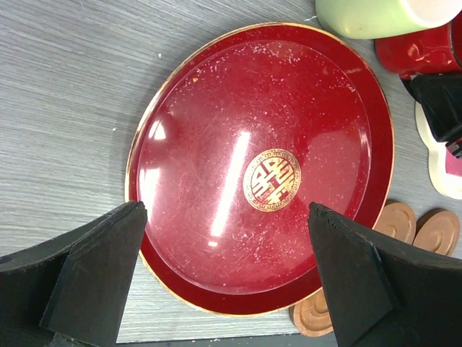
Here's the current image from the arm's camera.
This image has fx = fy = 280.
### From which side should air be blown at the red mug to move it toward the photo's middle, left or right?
Right

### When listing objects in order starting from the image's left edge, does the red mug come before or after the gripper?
After

